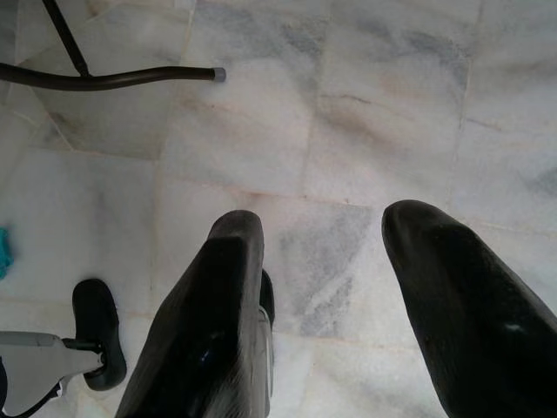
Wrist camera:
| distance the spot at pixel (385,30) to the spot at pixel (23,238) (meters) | 0.795 |
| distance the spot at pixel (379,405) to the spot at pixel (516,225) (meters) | 0.418 |
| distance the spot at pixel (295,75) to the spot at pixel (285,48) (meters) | 0.058 |
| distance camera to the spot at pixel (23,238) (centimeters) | 65.2 |
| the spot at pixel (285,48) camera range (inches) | 27.2 |
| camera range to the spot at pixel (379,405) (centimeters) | 63.9 |
